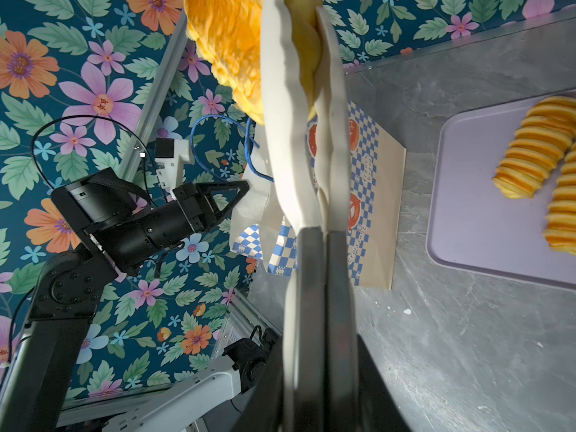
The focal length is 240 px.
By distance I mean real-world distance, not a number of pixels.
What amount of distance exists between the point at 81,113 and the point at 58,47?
0.111m

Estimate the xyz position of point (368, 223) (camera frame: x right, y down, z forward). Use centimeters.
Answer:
(13.9, 1.1, 39.7)

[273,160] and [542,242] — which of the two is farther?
[542,242]

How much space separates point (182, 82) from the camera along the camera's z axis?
2.123 ft

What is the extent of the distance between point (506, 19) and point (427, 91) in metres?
0.171

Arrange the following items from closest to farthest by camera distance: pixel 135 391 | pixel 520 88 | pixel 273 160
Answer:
1. pixel 273 160
2. pixel 520 88
3. pixel 135 391

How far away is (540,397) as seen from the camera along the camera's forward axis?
10.67 inches

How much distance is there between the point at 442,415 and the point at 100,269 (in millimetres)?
511

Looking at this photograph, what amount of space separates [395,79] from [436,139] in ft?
0.689

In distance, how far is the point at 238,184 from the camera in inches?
16.20

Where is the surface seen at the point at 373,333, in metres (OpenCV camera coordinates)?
(0.167, 0.212, 0.455)

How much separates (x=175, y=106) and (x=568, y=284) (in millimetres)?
825

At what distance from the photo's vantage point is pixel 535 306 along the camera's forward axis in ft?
0.957

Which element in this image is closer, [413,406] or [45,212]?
[413,406]

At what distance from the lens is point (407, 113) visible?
0.509 metres

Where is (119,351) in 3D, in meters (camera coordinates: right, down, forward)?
(-0.423, 0.324, 0.695)

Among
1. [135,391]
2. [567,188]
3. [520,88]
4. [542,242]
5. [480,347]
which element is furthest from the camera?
[135,391]

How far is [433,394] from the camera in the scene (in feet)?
1.181

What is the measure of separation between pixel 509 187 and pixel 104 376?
0.954m

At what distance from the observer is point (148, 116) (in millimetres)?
596

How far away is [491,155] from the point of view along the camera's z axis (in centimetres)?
36.6

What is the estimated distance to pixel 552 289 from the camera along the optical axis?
28.2 cm
